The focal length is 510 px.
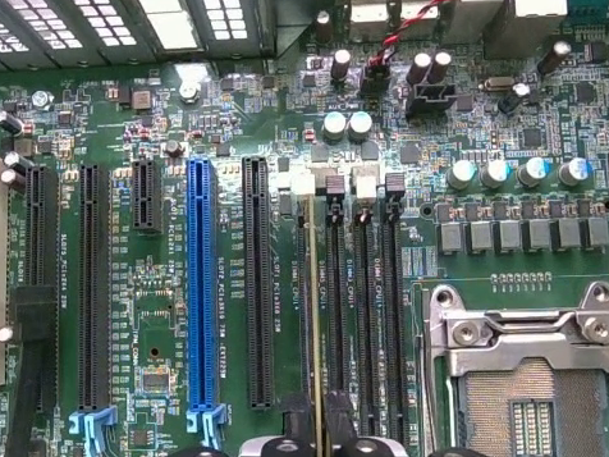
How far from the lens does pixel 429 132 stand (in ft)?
0.642

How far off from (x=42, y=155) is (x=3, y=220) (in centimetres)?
3.0

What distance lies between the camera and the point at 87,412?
170 mm

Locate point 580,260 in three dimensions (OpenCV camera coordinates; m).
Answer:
(0.101, 0.012, 0.188)

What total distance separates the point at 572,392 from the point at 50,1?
21.9 centimetres

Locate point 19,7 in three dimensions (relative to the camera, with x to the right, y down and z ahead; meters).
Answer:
(-0.092, -0.071, 0.162)

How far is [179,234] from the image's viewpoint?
0.190 metres

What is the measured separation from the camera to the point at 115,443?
17.8cm

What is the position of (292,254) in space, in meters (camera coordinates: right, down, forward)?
(-0.005, 0.010, 0.188)

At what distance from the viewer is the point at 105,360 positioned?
18.0cm

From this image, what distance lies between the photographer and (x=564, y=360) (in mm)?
176

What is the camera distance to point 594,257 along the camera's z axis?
0.616ft

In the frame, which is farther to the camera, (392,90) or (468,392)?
(392,90)

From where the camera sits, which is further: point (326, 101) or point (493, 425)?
point (326, 101)

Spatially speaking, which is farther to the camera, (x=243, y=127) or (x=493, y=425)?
(x=243, y=127)

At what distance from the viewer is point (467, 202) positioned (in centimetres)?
19.1

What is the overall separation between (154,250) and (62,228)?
0.123 feet

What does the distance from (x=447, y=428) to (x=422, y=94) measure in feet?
0.393

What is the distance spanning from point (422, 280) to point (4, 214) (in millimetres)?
160

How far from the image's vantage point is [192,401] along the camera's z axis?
0.171 metres

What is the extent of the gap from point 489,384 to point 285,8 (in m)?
0.156
